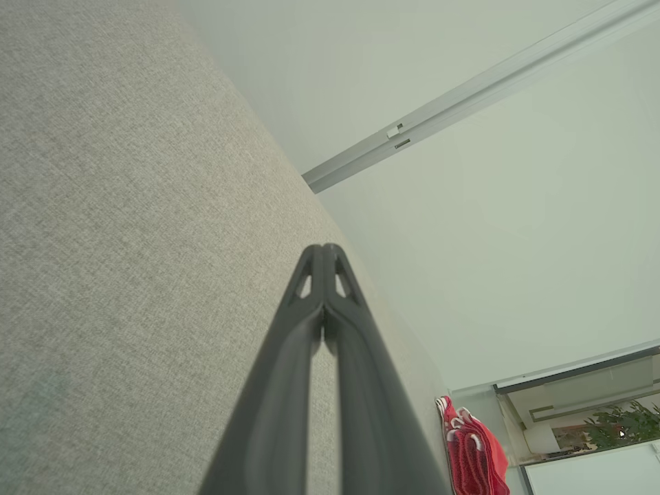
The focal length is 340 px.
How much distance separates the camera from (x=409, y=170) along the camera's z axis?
2.599ft

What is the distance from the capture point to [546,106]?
688 millimetres

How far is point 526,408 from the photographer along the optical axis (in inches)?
170.74

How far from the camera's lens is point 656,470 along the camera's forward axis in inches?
121.23

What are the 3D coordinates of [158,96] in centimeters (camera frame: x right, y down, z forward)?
(-13.2, -11.7, 24.8)

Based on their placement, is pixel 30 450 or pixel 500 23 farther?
pixel 500 23

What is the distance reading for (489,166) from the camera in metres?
0.775

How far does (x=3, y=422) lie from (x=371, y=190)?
2.547 feet

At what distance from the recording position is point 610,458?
335.7 centimetres

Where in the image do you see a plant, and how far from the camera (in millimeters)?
[624,423], 3804 millimeters

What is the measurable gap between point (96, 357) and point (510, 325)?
46.41 inches

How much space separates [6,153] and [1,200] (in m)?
0.025

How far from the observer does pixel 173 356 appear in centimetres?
18.4

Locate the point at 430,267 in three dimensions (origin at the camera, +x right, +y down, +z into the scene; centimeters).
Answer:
(28.4, 5.6, 96.9)

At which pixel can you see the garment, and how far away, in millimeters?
(471, 449), 505 millimeters

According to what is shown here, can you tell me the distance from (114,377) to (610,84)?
0.910m

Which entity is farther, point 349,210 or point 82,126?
point 349,210

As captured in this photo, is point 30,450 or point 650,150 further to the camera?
point 650,150

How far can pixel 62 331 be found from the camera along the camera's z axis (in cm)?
14.2
